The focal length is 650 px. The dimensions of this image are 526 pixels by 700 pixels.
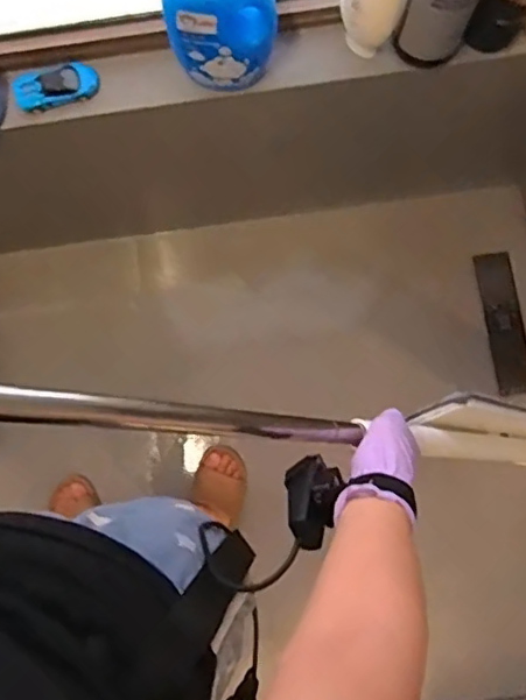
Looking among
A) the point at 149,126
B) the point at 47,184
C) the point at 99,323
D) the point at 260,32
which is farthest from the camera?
the point at 99,323

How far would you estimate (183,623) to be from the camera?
16.09 inches

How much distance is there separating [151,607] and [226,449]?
36.63 inches

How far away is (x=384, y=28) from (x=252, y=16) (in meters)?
0.19

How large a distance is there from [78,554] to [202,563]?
11.9cm

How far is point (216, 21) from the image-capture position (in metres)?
0.73

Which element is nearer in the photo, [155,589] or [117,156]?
[155,589]

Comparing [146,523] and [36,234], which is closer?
[146,523]

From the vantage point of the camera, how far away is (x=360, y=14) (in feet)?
2.67

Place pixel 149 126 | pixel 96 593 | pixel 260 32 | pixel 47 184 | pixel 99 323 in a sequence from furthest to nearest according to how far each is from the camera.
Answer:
1. pixel 99 323
2. pixel 47 184
3. pixel 149 126
4. pixel 260 32
5. pixel 96 593

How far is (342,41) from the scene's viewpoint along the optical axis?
2.983ft

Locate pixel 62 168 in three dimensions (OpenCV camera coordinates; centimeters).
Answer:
(-33.1, -30.0, 106.4)

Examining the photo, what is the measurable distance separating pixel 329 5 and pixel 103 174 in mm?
480

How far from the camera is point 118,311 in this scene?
187.2 centimetres

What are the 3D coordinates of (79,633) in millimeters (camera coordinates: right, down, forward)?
(-98, 151, 354)

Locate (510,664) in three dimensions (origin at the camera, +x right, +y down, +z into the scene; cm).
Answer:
(47.4, 60.2, 127.2)

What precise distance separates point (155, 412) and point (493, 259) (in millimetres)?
1166

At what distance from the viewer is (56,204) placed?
118.3cm

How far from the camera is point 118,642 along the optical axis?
1.190ft

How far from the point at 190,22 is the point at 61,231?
648 millimetres

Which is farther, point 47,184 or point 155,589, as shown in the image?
point 47,184

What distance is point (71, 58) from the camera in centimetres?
86.4

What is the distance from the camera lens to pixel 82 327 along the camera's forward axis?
188.5 centimetres
